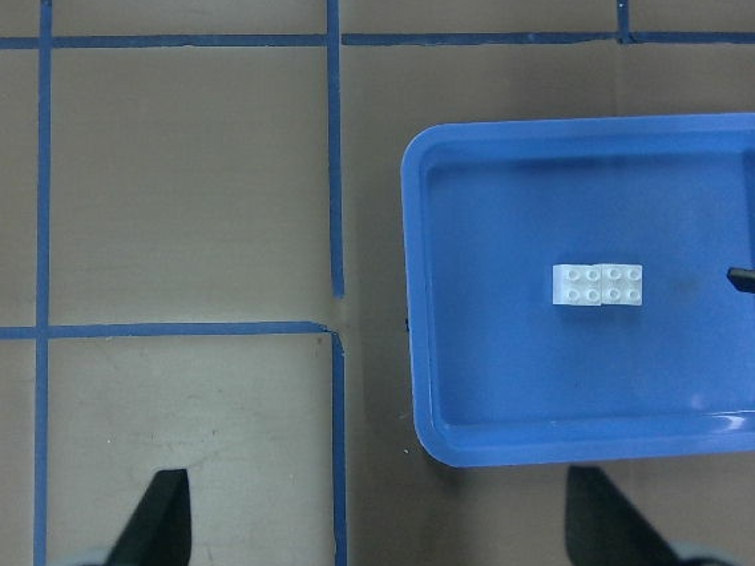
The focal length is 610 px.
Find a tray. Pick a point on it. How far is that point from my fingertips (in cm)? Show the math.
Where the fingertips would meet: pixel (380, 474), depth ~ 16.0 cm
Tray: pixel (525, 380), depth ~ 50.3 cm
Ahead = object depth - fingertip depth = 50.3 - 16.0 = 34.3 cm
Right of the fingertips ~ 14.4 cm
Down from the fingertips ~ 4.8 cm
Straight-line distance = sqrt(ahead**2 + right**2 + down**2) = sqrt(34.3**2 + 14.4**2 + 4.8**2) = 37.5 cm
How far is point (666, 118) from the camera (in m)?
0.484
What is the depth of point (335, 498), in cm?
49.7
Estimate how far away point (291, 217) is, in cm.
50.9
